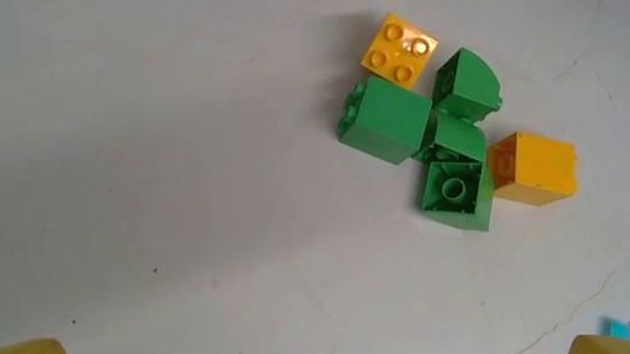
If the green brick at x=384, y=120 is your reference, is the yellow brick at x=398, y=54 up or down in this image?
Answer:
up
Is the yellow brick at x=398, y=54 too wide to be grasped by fingers that can open only to 3 in? Return a boolean.
Answer:
false
